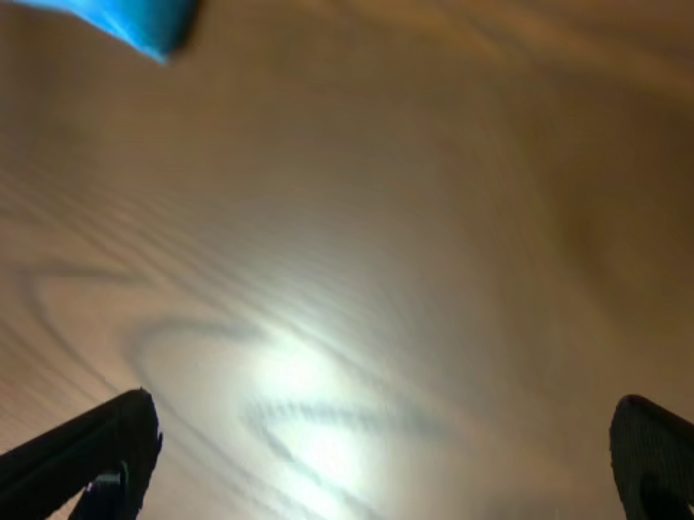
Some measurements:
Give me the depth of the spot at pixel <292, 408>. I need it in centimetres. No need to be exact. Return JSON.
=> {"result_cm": 26}
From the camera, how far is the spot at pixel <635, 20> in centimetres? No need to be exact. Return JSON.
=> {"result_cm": 20}
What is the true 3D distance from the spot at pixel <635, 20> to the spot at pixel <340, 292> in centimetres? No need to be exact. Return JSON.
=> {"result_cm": 19}
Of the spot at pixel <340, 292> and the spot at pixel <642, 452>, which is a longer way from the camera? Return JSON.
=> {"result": "spot at pixel <340, 292>"}
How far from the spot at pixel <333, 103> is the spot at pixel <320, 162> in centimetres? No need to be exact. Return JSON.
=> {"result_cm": 3}
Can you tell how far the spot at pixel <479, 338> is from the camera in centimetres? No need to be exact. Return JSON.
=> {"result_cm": 23}
